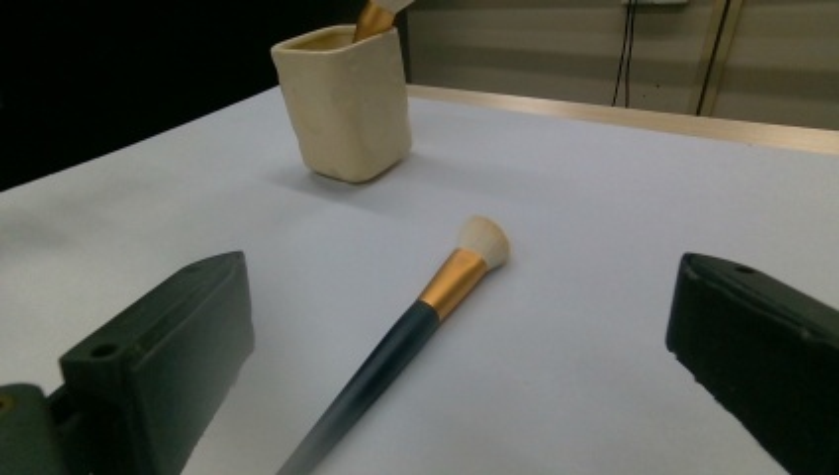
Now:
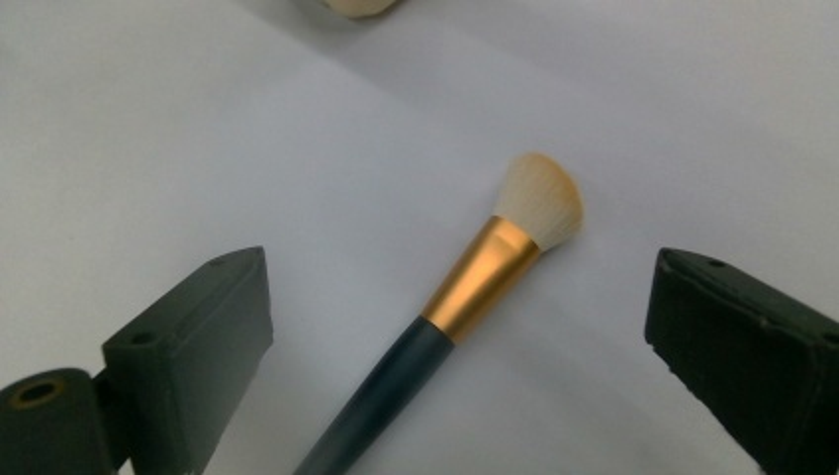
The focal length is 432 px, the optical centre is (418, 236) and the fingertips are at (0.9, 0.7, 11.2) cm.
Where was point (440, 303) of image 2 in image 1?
[428, 293]
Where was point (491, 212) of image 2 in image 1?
[454, 247]
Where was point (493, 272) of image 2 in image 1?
[460, 275]
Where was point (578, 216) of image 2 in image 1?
[506, 243]
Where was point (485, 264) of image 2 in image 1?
[454, 270]
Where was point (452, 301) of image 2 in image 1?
[435, 291]
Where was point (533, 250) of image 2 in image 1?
[482, 265]
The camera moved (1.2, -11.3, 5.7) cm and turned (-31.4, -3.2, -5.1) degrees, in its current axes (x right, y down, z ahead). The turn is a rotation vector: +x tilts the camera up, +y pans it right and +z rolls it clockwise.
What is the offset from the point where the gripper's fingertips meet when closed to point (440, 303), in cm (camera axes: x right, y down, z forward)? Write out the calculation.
In image 1: (428, 293)
Lens distortion: small
With the camera's turn undone = (428, 293) rotated by (31.4, 3.2, 5.1) degrees = (461, 47)
Disparity in y = 47 - 303 = -256 px
Pixels from centre = 47 - 236 = -189 px
Depth = (focal length * move down - pixels from centre * move ahead) / disparity = (432 * (-11.3) - (-189) * 5.7) / (-256) = (-4881.6 - (-1077.3)) / (-256) = -3804.3 / (-256) = 14.9 cm
Right of the camera = (x - centre x) * depth / focal length = (440 - 418) * 14.9 / 432 = 0.8 cm
Down from the camera = (y - centre y) * depth / focal length = (303 - 236) * 14.9 / 432 = 2.3 cm
Offset = (right, down, depth) - fingertips = (0.8, 2.3, 14.9) - (0.9, 0.7, 11.2) = (-0.1, 1.6, 3.7) cm
Would closing now pinch that exact spot? no
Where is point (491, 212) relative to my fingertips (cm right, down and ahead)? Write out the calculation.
In image 1: (454, 247)
Lens distortion: small
With the camera's turn undone = (454, 247) rotated by (31.4, 3.2, 5.1) degrees = (497, -8)
Disparity in y = -8 - 212 = -220 px
Pixels from centre = -8 - 236 = -244 px
Depth = (focal length * move down - pixels from centre * move ahead) / disparity = (432 * (-11.3) - (-244) * 5.7) / (-220) = (-4881.6 - (-1390.8)) / (-220) = -3490.8 / (-220) = 15.9 cm
Right of the camera = (x - centre x) * depth / focal length = (491 - 418) * 15.9 / 432 = 2.7 cm
Down from the camera = (y - centre y) * depth / focal length = (212 - 236) * 15.9 / 432 = -0.9 cm
Offset = (right, down, depth) - fingertips = (2.7, -0.9, 15.9) - (0.9, 0.7, 11.2) = (1.8, -1.6, 4.7) cm
Would closing now pinch that exact spot? no
